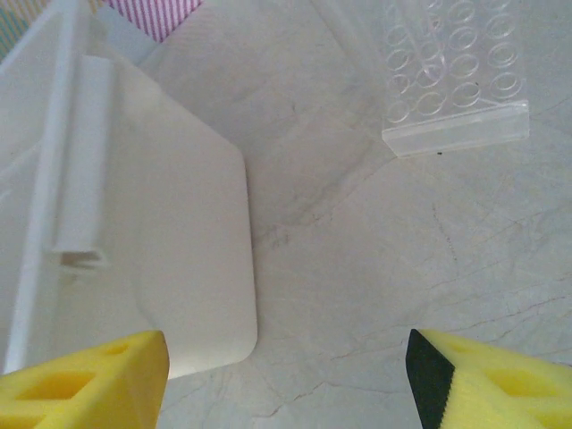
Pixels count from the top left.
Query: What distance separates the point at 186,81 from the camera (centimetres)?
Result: Roughly 41.8 centimetres.
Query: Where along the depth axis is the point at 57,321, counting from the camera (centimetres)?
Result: That's 14.3 centimetres.
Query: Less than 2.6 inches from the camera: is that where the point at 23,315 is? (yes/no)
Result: no
